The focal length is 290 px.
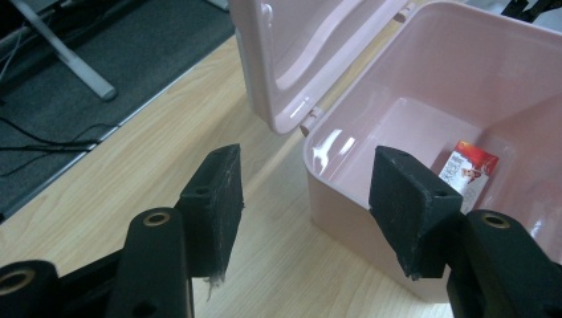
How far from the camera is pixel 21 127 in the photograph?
1.249 m

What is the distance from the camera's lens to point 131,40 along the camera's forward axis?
4.835ft

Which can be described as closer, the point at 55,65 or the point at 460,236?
the point at 460,236

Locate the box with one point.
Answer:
(345,192)

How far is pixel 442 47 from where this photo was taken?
0.287 m

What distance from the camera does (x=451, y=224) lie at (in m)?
0.073

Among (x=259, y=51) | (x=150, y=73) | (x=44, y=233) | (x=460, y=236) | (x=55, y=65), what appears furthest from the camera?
(x=55, y=65)

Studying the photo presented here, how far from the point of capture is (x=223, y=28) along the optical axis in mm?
1447

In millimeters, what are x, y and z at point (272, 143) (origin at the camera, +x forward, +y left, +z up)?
(353, 9, 18)

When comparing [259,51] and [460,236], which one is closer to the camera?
[460,236]

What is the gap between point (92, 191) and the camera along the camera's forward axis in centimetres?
34.5

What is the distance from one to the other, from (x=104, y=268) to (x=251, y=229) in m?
0.241

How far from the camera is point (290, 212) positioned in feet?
1.009

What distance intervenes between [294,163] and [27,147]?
137.1cm

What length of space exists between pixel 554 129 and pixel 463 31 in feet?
0.427

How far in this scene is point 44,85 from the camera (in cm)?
137.0

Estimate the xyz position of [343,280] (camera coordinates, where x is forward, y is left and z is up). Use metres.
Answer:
(0.270, -0.061, -0.115)

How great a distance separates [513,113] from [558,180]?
77 millimetres
